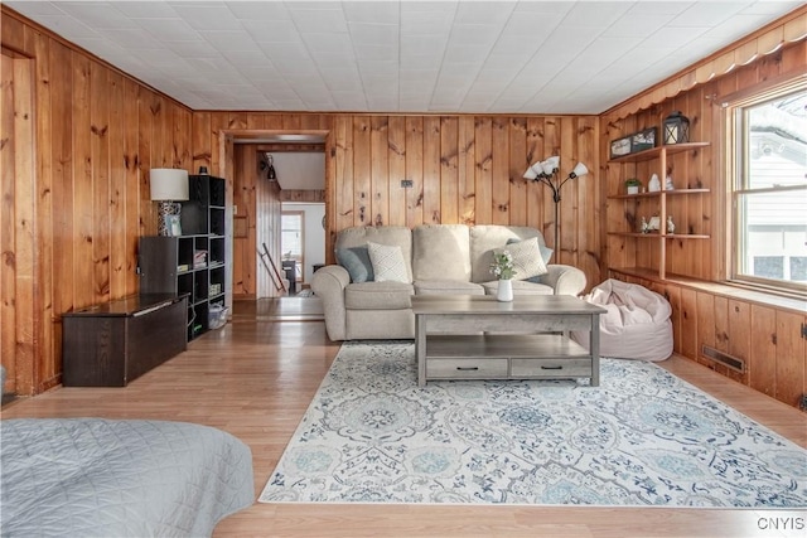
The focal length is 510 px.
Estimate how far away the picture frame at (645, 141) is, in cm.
472.7
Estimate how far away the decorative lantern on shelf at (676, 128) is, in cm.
430.1
